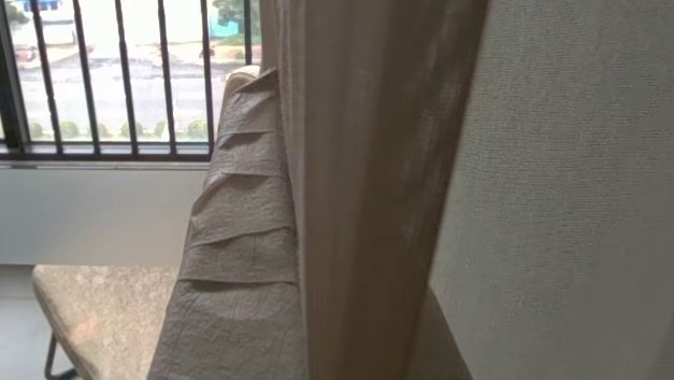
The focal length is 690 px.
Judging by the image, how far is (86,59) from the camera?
1.754 meters

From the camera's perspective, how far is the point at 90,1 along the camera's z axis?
1670 mm

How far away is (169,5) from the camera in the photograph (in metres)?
1.671

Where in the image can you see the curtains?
(385,62)

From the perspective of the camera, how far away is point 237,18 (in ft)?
5.526

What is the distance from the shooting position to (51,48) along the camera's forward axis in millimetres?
1742

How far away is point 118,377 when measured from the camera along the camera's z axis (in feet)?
3.920

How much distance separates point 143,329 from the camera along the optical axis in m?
1.275
